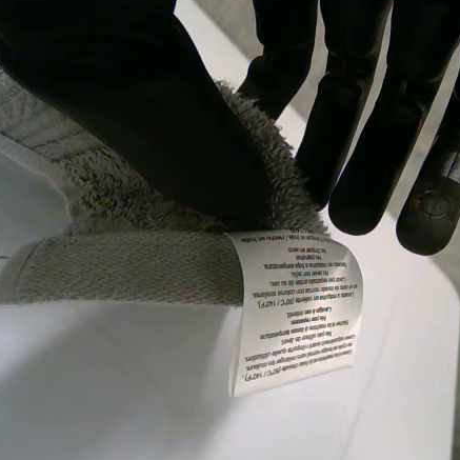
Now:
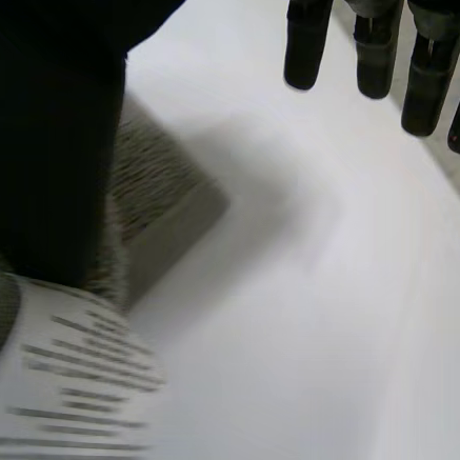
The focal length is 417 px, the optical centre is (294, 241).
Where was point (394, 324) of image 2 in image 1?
[370, 362]
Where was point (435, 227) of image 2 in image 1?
[409, 293]
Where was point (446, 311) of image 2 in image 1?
[417, 353]
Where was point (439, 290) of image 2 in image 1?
[411, 338]
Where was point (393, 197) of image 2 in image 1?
[371, 274]
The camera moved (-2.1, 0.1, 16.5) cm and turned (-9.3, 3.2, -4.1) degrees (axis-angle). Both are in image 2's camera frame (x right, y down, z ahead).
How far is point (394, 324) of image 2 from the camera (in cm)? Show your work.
Match in image 1: (370, 362)
Lens distortion: small
Corrected for the turn = (370, 362) rotated by (9.3, -3.2, 4.1) degrees = (338, 295)
Shift in x = 338 - 394 = -56 px
Pixels from centre = 338 - 294 = 44 px
Depth = (focal length · move right - pixels from centre · move ahead) / shift = (417 · (-2.1) - 44 · 16.5) / (-56) = (-875.7 - 726) / (-56) = -1601.7 / (-56) = 28.6 cm
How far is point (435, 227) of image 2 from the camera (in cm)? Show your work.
Match in image 1: (409, 293)
Lens distortion: small
Corrected for the turn = (409, 293) rotated by (9.3, -3.2, 4.1) degrees = (382, 232)
Shift in x = 382 - 435 = -53 px
Pixels from centre = 382 - 294 = 88 px
Depth = (focal length · move right - pixels from centre · move ahead) / shift = (417 · (-2.1) - 88 · 16.5) / (-53) = (-875.7 - 1452) / (-53) = -2327.7 / (-53) = 43.9 cm
